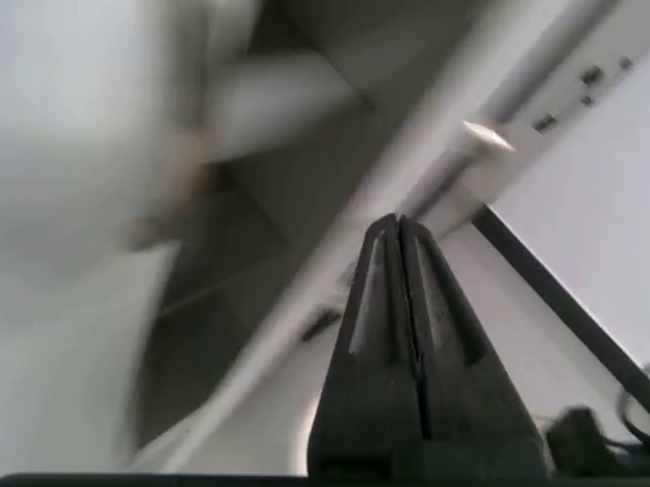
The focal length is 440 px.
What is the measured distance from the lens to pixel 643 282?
100.2cm

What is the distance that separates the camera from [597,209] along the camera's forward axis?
1.039 metres

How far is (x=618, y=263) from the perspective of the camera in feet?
3.384

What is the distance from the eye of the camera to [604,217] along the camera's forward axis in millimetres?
1036

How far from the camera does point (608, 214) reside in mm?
1038
